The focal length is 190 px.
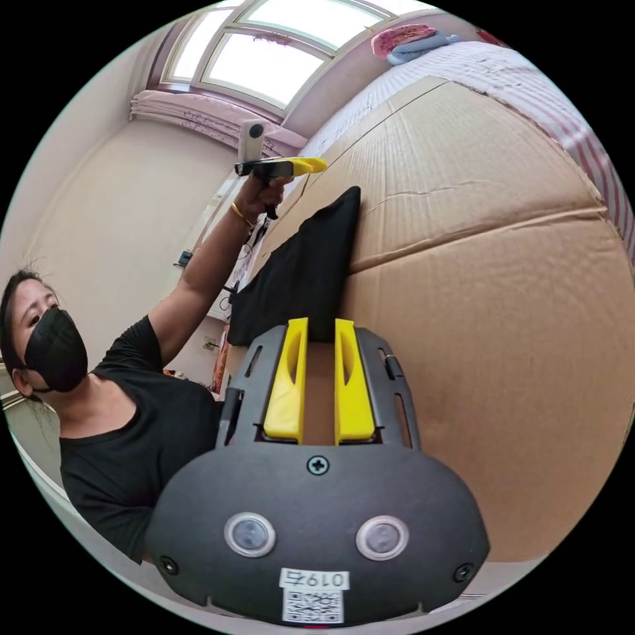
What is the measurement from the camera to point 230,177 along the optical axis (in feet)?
12.454

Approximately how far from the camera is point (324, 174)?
3.331 ft

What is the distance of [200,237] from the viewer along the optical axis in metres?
3.388

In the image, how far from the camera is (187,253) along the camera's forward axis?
3.067 metres

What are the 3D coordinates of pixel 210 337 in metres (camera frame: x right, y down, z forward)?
(-2.212, 0.265, 3.596)

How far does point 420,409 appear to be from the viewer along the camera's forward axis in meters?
0.235

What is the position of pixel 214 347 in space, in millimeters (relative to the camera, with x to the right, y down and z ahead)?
(-2110, 475, 3610)

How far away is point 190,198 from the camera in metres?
3.346

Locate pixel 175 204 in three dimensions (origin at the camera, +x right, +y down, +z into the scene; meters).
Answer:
(-3.354, -2.930, 3.172)

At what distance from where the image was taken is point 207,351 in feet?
11.699

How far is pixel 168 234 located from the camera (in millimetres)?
3096

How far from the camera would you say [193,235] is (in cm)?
332.7
